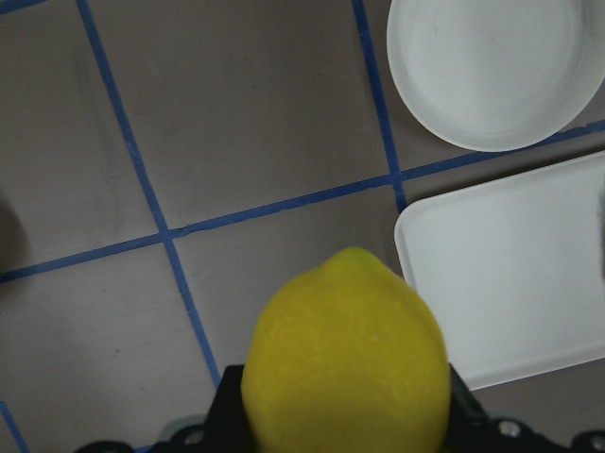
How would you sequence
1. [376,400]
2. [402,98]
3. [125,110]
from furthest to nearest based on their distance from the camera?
1. [125,110]
2. [402,98]
3. [376,400]

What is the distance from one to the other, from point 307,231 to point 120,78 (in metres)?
0.23

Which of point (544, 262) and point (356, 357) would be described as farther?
point (544, 262)

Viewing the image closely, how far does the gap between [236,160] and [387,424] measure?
1.098 feet

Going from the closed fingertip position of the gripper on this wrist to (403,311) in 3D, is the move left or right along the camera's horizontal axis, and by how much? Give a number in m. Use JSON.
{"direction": "right", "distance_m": 0.019}

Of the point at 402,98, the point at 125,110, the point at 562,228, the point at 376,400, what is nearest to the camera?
the point at 376,400

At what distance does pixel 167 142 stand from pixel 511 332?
16.03 inches

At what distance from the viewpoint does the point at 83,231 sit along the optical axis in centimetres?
44.3

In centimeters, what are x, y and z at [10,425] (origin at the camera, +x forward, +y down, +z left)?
(50.3, 23.0, 33.9)

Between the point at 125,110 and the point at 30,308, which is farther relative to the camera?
the point at 30,308

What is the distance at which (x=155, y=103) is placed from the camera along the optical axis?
0.41 metres

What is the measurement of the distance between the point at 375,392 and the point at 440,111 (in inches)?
13.27

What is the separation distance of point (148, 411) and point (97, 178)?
266mm

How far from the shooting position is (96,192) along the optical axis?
1.420 ft

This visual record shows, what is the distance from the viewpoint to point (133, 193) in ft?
1.42

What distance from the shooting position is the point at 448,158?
0.43 meters

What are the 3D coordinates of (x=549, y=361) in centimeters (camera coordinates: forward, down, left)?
(48.2, 14.9, -27.0)

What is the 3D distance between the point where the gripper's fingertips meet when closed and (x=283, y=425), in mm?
36

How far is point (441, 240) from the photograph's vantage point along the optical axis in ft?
1.46

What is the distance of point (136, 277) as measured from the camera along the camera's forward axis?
456 mm

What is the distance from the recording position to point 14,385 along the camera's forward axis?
1.605 ft

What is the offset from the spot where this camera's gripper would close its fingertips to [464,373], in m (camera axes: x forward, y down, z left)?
(0.324, 0.104, -0.165)

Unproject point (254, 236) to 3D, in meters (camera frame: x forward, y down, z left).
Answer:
(0.445, 0.010, 0.050)

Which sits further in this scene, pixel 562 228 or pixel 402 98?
pixel 562 228

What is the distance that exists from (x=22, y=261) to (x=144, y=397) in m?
0.20

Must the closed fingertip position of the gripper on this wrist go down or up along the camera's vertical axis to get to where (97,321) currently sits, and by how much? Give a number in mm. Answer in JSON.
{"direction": "down", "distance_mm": 44}

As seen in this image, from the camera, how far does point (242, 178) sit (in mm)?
430
